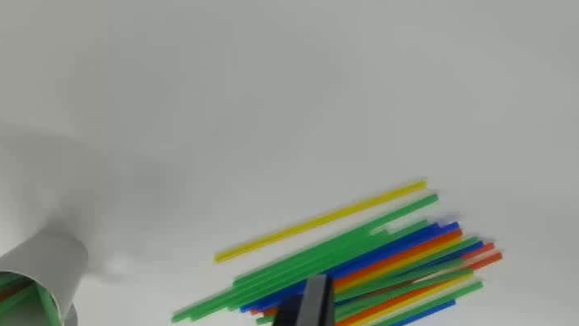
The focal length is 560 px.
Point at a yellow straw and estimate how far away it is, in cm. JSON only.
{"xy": [354, 208], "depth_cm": 61.2}
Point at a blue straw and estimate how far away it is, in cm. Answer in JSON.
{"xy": [448, 304], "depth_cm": 67.7}
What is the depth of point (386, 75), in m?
0.554
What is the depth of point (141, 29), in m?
0.514
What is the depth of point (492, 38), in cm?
54.8
